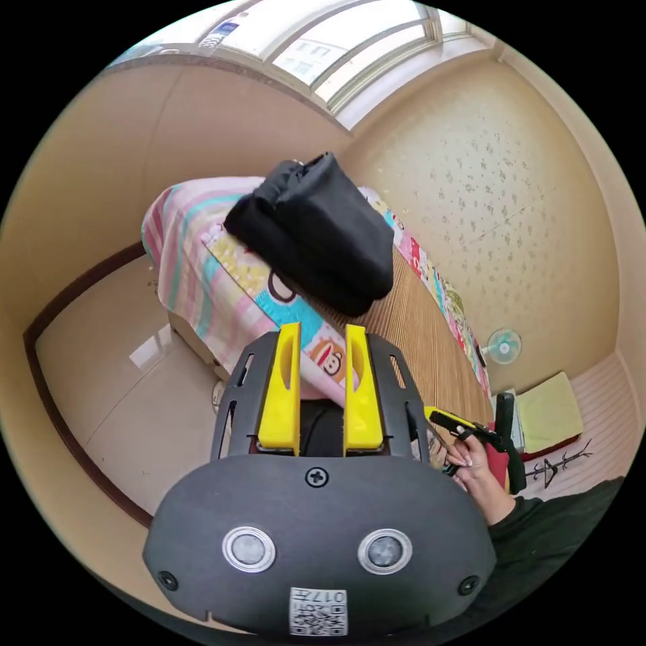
(1) Which is farther away in this picture, pixel (x=359, y=224) or the black long pants located at (x=315, y=233)? Reply in plain English.
Solution: Pixel (x=359, y=224).
(2) is pixel (x=342, y=268) closer than 58 cm to the camera
Solution: Yes.
(3) Depth of pixel (x=317, y=400) from the viewer? Reply in plain English.
Solution: Roughly 35.2 cm.
(4) distance camera pixel (x=282, y=229)
Reply in plain English.
Solution: Somewhere near 29.8 cm.
(5) How far is pixel (x=359, y=224) away from the black long pants located at (x=315, y=233)? Reply in plain English.
Solution: I'd say 10.4 cm.
